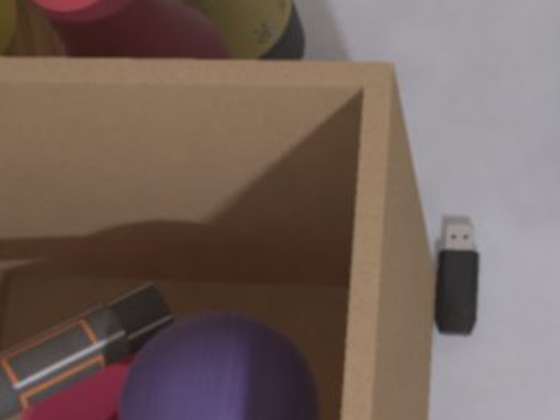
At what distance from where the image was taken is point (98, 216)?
1.529ft

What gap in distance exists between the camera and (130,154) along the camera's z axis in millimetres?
397

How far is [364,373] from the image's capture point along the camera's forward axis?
305mm

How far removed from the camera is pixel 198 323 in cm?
39.7

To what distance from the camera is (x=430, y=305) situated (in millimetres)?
511

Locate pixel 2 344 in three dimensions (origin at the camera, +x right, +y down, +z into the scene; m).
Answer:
(-0.124, 0.061, 0.558)

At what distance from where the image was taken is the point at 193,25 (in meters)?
0.42

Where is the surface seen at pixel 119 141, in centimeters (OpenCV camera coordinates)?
(-5.0, -2.1, 38.7)

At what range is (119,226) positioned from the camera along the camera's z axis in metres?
0.48

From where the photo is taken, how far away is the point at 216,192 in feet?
1.40
